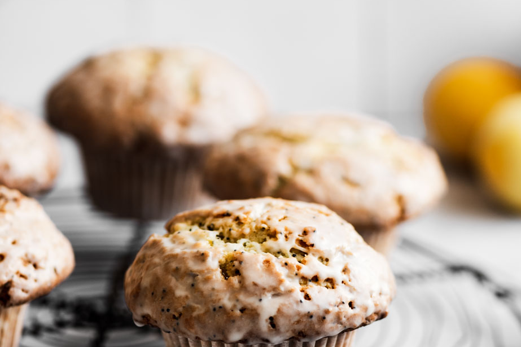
Operator: which is deeper the muffin with white glaze at x=259, y=307 or the whole lemon at x=468, y=100
Robot: The whole lemon
